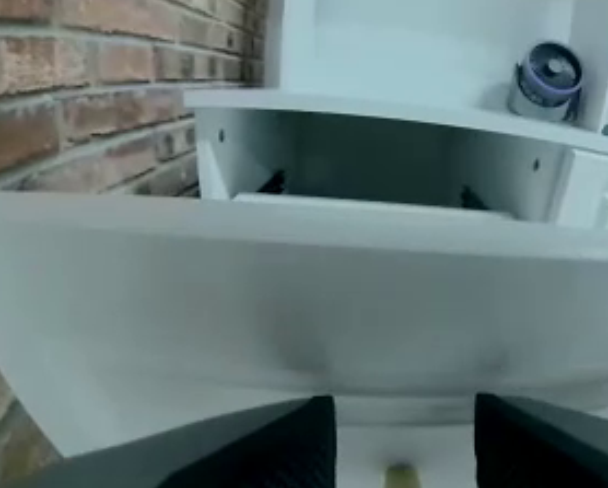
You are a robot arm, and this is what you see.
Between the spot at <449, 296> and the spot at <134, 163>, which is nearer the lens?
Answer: The spot at <449, 296>.
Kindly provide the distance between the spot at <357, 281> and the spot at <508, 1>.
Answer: Approximately 105.3cm.
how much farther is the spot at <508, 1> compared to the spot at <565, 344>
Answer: Approximately 59.8cm.
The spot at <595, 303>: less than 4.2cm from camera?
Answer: Nope.
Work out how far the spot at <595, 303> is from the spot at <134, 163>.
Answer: Approximately 49.4cm.
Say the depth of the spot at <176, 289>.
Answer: Approximately 8.7cm.
